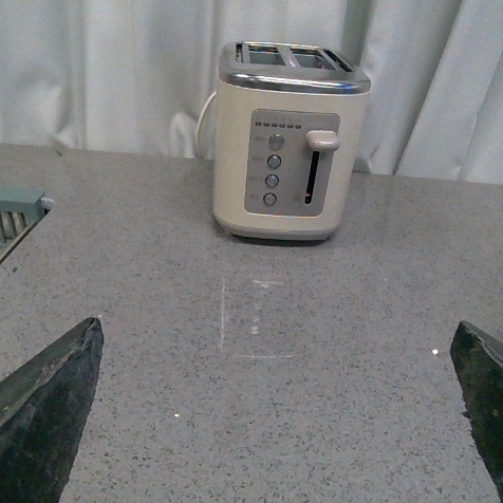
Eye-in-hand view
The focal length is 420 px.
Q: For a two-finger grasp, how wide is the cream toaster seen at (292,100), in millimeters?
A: Roughly 143 millimeters.
